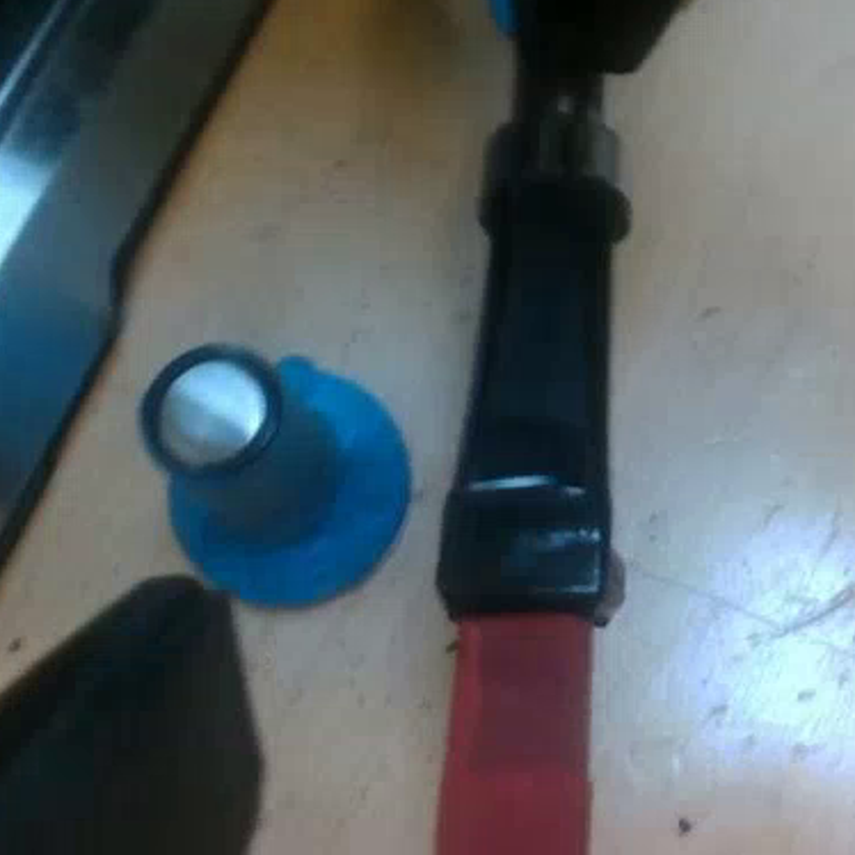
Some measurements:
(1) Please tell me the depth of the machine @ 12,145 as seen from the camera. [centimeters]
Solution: 27.2cm or so.
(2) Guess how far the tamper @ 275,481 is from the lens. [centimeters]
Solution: Somewhere near 25.1cm.
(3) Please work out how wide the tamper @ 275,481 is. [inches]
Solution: Maybe 2.0in.
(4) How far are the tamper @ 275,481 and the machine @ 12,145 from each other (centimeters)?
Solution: ~8.7cm
